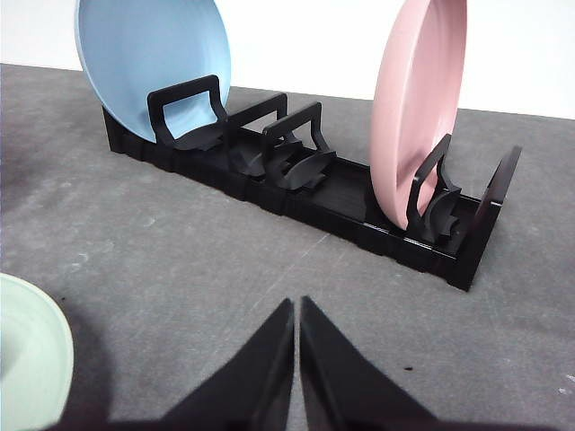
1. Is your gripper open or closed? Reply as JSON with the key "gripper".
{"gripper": "closed"}
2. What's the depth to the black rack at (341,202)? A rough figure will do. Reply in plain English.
400 millimetres, roughly.
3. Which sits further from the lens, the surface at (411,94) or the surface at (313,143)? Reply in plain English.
The surface at (313,143) is deeper.
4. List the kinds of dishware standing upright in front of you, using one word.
Plates
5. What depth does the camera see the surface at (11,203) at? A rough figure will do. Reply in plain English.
It's about 367 millimetres away.
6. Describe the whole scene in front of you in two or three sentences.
A black slotted rack stands on a dark grey surface, holding a light blue plate and a pink plate upright. Part of a pale green, rounded dish shows at the lower left. The dark tips of my gripper are at the bottom of the view.
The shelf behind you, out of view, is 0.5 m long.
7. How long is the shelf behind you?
0.5 m long
